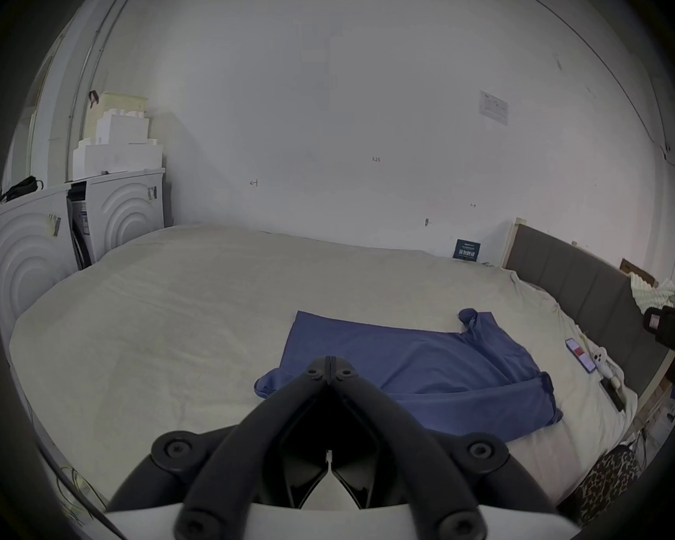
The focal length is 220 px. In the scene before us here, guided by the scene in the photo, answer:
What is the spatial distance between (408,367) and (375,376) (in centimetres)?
7.8

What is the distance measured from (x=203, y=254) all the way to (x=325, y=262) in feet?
1.56

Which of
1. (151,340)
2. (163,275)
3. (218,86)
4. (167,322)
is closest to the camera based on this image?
(151,340)

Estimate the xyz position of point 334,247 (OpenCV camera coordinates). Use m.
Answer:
(-0.013, -0.105, 1.041)

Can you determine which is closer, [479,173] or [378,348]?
[378,348]

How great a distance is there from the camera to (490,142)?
93.5 cm

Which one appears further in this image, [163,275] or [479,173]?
[479,173]

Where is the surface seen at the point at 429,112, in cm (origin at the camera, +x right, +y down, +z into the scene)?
(49.8, -83.0, 90.8)

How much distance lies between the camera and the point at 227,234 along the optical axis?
991 millimetres

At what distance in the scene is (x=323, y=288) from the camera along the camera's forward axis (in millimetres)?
651

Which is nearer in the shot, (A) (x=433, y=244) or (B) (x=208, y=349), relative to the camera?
(B) (x=208, y=349)

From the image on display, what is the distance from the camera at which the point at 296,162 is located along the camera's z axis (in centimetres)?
105.5

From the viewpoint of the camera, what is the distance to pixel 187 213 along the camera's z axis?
1.18 m

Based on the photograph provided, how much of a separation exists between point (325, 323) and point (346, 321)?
55 millimetres

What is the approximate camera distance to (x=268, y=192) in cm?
112.1

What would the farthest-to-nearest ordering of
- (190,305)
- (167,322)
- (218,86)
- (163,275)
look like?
(218,86)
(163,275)
(190,305)
(167,322)

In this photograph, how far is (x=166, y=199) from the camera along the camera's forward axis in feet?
3.74

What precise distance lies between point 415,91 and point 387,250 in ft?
2.92

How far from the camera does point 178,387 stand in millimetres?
274

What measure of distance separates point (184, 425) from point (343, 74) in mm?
1424

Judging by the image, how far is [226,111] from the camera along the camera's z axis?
0.94 metres

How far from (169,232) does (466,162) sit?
161.8 cm

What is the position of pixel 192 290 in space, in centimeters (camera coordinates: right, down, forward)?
(-39.9, 5.9, 52.5)
